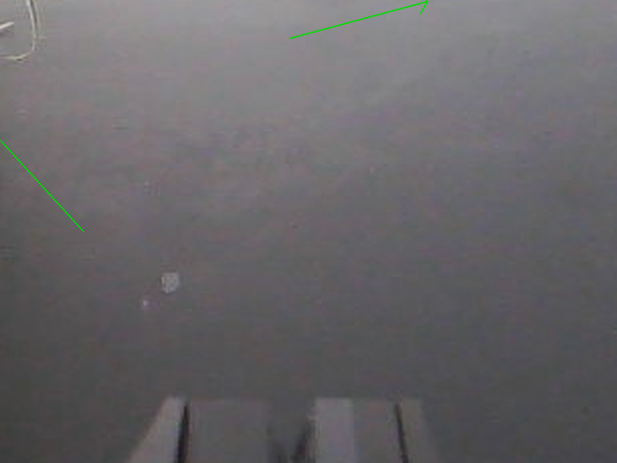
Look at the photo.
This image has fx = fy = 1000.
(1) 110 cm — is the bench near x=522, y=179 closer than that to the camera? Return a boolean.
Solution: true
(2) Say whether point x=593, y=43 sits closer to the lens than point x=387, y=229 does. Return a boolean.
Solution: false
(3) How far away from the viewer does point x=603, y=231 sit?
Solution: 40.9 cm
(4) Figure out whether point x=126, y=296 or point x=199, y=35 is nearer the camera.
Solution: point x=126, y=296
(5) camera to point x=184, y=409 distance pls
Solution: 11.1 cm
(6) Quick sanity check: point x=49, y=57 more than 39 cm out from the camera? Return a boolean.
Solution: true
